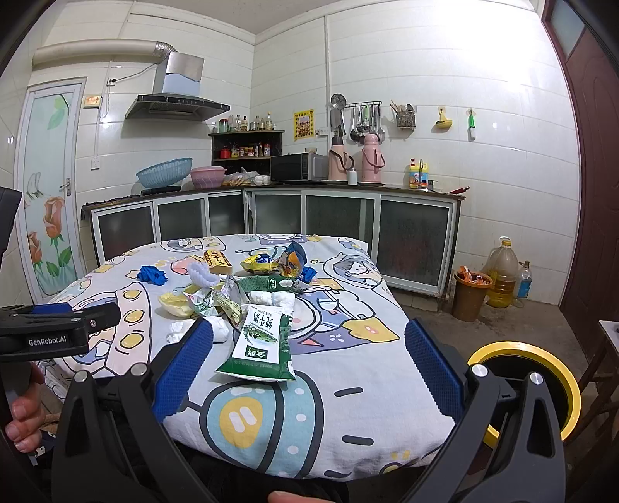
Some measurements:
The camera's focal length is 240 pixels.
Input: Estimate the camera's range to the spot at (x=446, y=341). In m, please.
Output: 1.07
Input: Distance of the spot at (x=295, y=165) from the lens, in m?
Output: 1.99
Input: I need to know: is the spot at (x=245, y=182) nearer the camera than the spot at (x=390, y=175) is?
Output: No.
